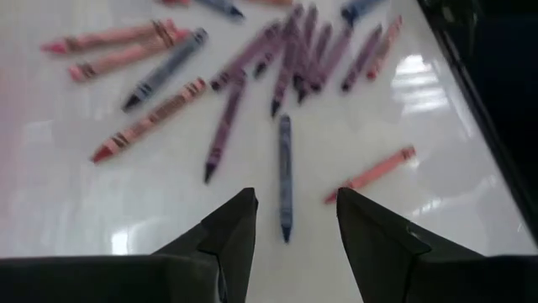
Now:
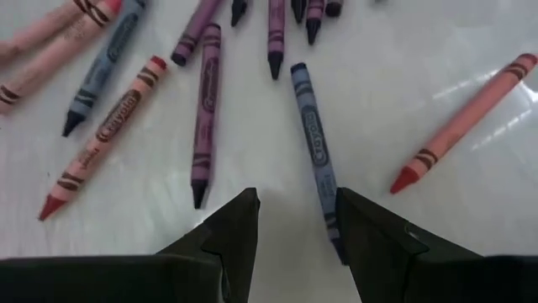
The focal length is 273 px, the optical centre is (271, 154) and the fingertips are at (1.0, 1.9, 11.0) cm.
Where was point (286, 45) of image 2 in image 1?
[283, 99]
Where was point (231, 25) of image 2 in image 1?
[253, 75]
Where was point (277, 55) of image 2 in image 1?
[277, 103]
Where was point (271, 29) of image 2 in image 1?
[277, 86]
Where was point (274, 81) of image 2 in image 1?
[271, 117]
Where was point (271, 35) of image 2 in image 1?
[276, 90]
